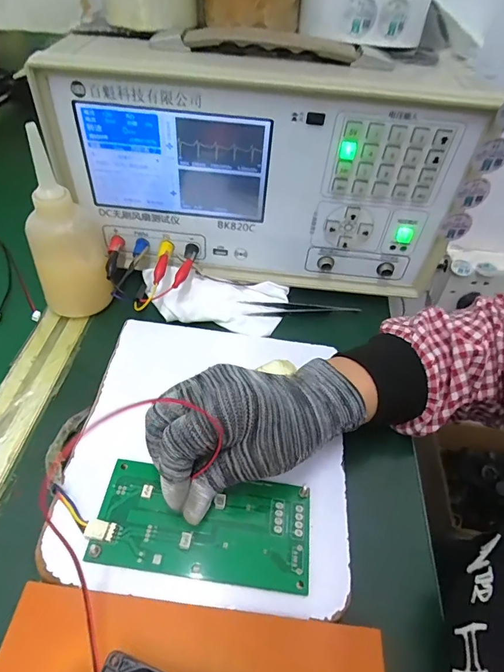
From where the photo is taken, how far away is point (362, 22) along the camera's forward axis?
33.3cm

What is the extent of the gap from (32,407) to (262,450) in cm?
20.3

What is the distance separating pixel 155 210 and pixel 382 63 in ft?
0.735

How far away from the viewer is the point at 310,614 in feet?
0.783

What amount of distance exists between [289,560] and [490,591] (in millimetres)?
108

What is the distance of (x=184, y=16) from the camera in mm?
353

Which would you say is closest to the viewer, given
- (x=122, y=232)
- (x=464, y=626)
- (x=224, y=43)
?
(x=464, y=626)

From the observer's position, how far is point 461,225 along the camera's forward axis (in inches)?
14.10

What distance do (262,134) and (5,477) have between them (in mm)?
322

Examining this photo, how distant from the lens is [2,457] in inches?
11.77

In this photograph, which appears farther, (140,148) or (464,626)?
(140,148)

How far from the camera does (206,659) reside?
215mm

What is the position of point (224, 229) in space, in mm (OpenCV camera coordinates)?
(-26, -102, 394)

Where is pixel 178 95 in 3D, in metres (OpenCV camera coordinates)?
(-0.055, -0.181, 0.312)

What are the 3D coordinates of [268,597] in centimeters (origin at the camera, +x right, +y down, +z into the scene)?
(1.0, 15.4, 24.2)

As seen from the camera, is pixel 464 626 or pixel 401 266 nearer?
pixel 464 626

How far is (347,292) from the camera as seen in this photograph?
1.394 feet

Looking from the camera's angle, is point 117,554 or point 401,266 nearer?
point 117,554

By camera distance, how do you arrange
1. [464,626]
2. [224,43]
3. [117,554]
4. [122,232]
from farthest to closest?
[122,232]
[224,43]
[117,554]
[464,626]

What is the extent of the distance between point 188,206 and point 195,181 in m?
0.025

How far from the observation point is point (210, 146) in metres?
0.340

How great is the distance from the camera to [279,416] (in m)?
0.243

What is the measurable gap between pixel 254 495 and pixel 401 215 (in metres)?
0.267
